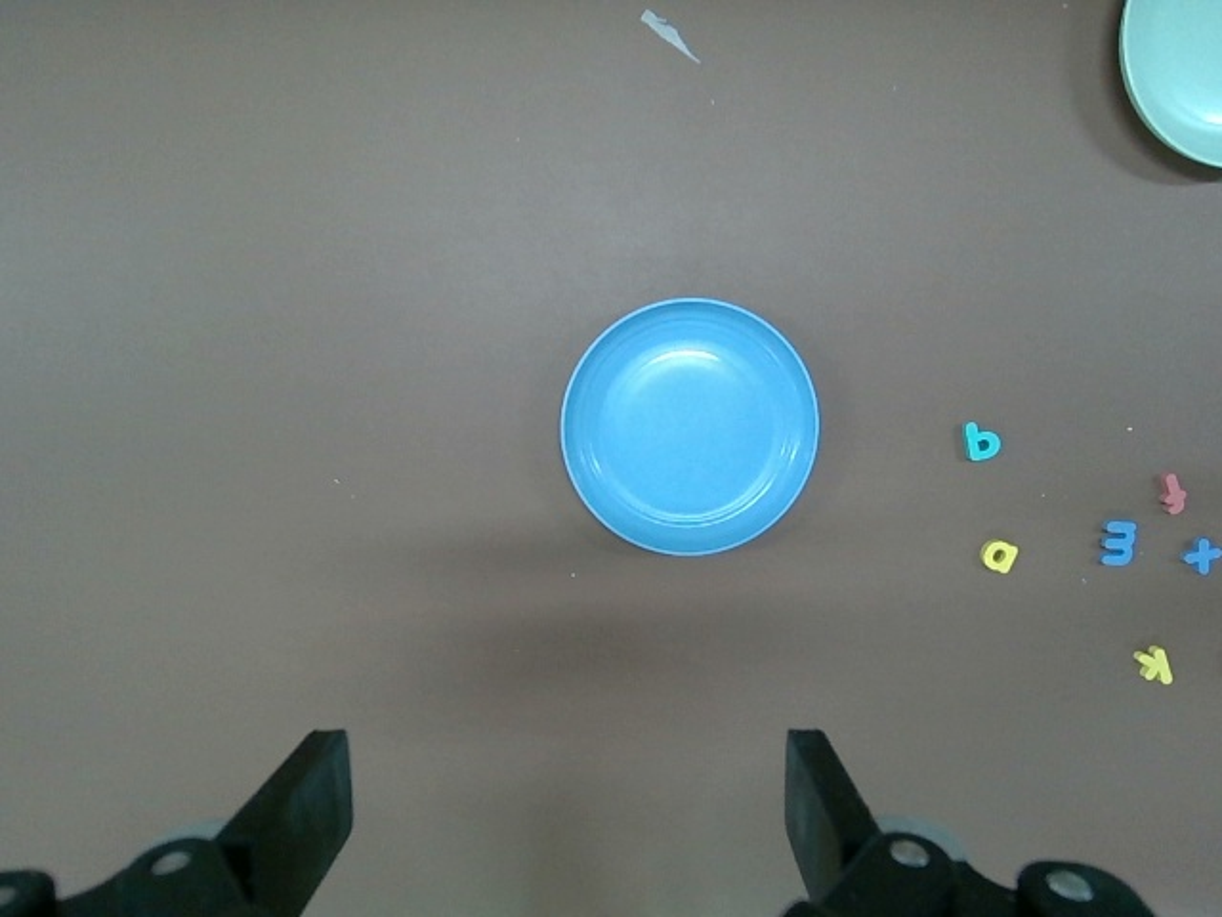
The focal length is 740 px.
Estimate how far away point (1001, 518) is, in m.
0.601
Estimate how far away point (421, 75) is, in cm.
54.7
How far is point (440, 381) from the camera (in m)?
0.582
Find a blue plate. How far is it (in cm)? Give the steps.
Position in the image: (690, 415)
Opposite edges: (598, 518), (780, 336)
Apparent size = √((780 - 598)² + (518 - 336)²) = 257 px
Actual size ≈ 19.6 cm
Depth = focal length · actual size / apparent size = 740 · 19.6 / 257 = 56.4 cm
